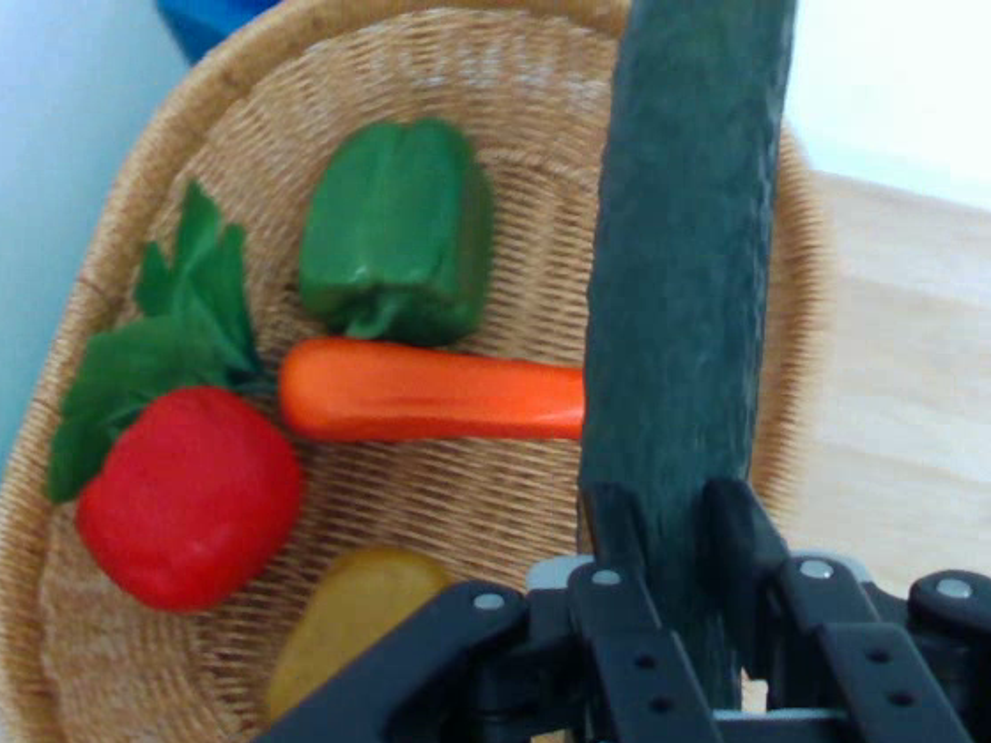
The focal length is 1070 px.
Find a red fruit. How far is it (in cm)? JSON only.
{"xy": [188, 496], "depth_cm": 37.3}
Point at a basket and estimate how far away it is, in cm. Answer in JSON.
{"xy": [91, 708], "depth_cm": 39.1}
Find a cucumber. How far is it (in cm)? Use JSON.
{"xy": [683, 301], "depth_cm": 18.9}
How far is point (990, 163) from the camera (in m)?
0.470
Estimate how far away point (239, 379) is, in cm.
42.4
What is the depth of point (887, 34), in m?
0.486
